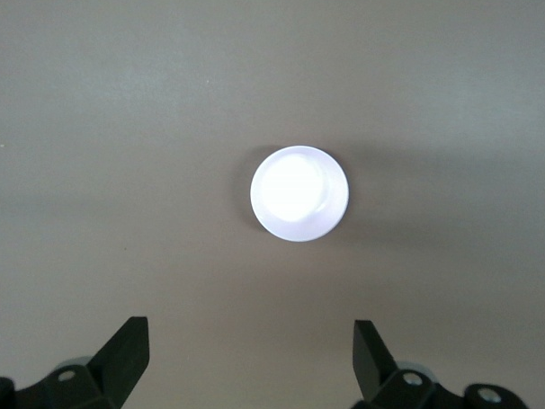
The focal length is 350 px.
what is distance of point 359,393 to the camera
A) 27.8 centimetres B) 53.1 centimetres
B)
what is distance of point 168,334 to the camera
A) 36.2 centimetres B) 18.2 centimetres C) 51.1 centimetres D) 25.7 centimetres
C)
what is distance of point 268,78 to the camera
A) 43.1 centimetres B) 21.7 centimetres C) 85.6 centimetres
A)
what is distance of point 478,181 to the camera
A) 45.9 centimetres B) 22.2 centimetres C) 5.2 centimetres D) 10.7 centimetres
A)
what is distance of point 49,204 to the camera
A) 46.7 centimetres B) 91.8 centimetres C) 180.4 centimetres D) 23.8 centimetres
A)
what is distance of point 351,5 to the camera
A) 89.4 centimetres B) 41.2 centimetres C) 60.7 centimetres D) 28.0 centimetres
B)
